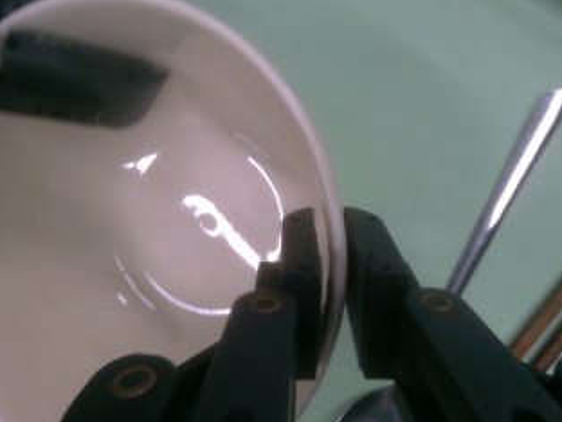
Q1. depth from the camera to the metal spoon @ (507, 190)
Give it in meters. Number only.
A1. 0.152

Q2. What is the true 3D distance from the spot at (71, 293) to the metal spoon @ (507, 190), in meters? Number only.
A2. 0.181

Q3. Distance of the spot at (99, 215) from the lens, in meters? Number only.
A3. 0.166

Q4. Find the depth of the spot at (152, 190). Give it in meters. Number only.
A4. 0.166

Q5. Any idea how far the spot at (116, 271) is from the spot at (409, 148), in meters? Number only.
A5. 0.133

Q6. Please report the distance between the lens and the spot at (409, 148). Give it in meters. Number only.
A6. 0.159

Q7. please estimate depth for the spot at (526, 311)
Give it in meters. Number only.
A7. 0.151

